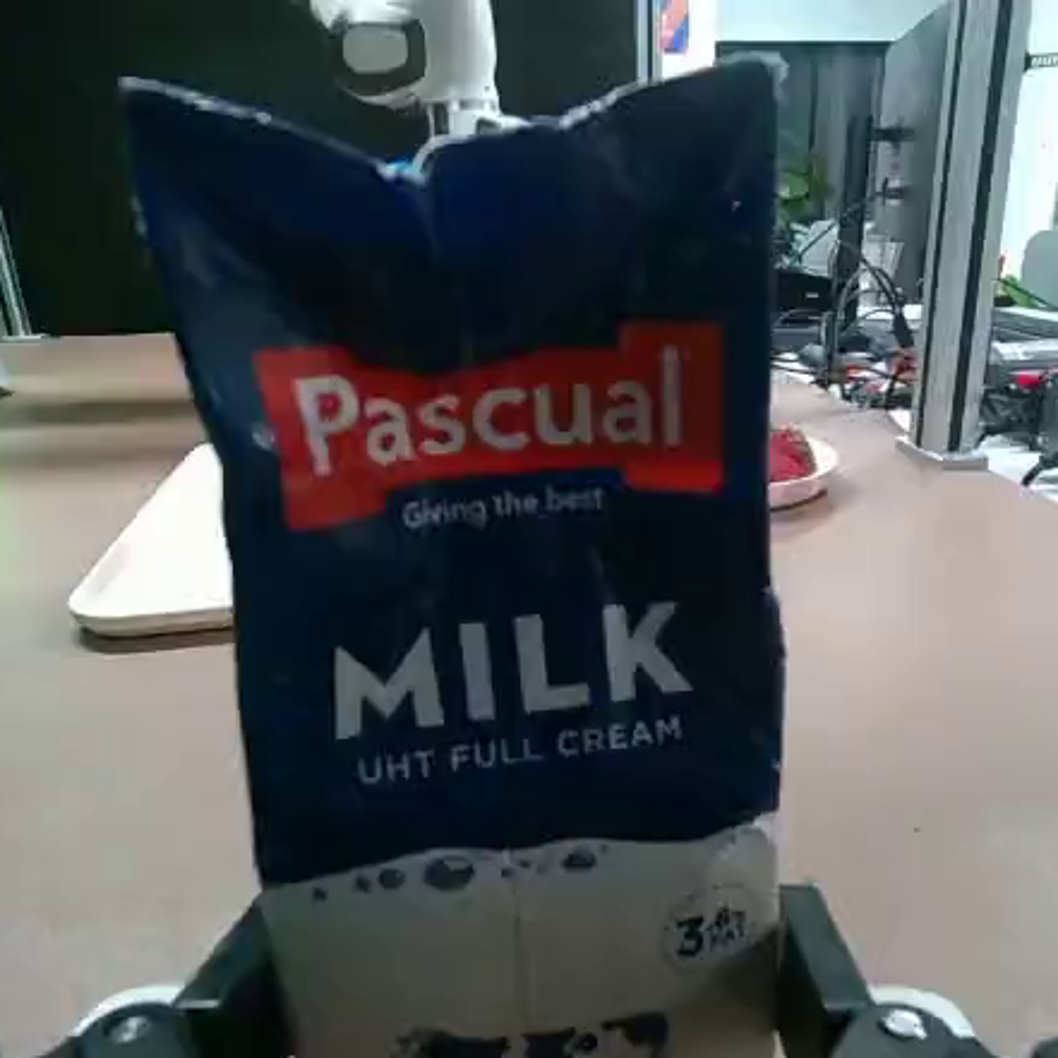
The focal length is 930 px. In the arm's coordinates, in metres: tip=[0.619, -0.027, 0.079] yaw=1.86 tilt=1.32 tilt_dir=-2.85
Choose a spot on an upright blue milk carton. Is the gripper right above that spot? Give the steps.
Upright blue milk carton: pixel (517, 600)
Going straight down, the gripper lands: below the picture
Gap right in the picture ≈ 0.001 m
Gap up in the picture ≈ -0.026 m, ignoring height (the point only appears above the landing spot because of the viewpoint)
Picture right, in the arm's axes = (cos(yaw), sin(yaw)) = (cos(1.86), sin(1.86)) = (-0.285, 0.958)
Picture up, in the arm's axes = (-sin(yaw), cos(yaw)) = (-0.958, -0.285)
Move = gap right × picture right + gap up × picture up = 0.001 × (-0.285, 0.958) + (-0.026) × (-0.958, -0.285) = (0.025, 0.008) m
Target = tip + move = (0.619, -0.027) + (0.025, 0.008) = (0.644, -0.019) m
Distance to move = √(0.025² + 0.008²) = 0.026 m
Lined up (within 0.02 m)? 0.026 ≥ 0.02, so no
